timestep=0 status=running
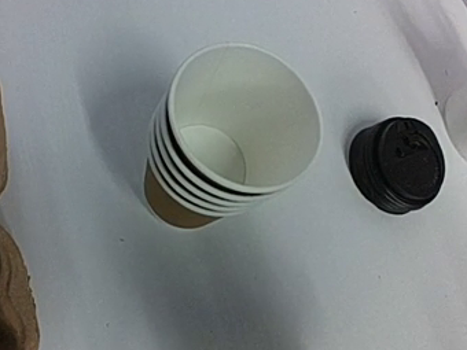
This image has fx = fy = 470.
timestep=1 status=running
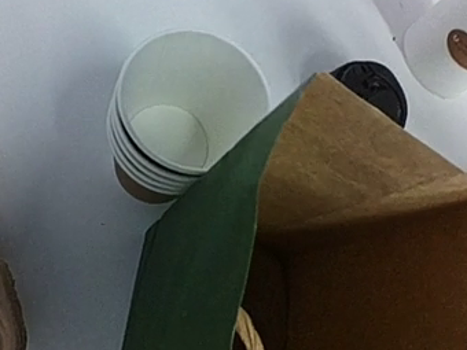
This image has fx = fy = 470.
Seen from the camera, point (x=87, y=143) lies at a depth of 14.6 inches.
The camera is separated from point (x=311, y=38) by 18.8 inches.
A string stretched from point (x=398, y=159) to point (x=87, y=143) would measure 10.9 inches.
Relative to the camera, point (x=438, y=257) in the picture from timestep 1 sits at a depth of 8.2 inches.
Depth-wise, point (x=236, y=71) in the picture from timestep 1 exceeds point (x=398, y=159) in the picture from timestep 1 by 4.9 inches.
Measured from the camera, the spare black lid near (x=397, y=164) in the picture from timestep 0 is 16.0 inches away.
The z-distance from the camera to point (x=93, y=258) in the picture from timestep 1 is 13.7 inches.
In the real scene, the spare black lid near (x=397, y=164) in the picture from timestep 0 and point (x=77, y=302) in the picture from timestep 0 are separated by 11.6 inches, point to point.
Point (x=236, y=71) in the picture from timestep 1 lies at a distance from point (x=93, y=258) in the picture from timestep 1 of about 7.1 inches.
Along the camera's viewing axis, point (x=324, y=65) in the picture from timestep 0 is 18.6 inches out.
